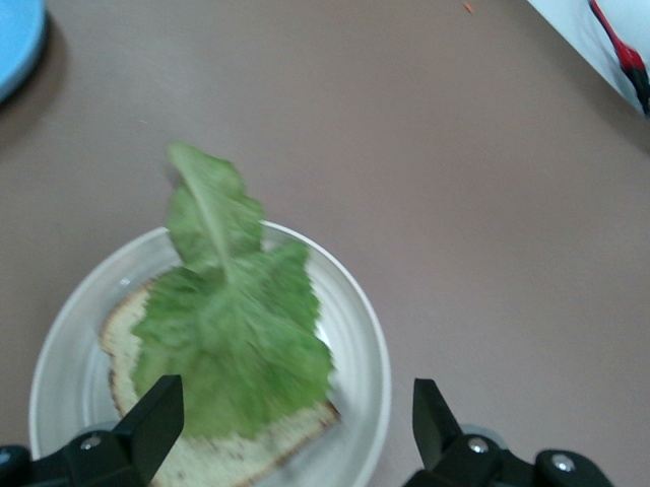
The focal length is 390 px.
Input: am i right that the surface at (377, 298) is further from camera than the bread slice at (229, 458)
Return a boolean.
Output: true
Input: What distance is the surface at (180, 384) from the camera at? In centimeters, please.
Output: 14.9
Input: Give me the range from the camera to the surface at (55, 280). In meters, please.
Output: 0.256
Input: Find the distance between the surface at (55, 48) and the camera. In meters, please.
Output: 0.314
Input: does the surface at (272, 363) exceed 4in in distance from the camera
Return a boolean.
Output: true
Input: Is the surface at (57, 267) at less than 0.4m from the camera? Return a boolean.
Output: true
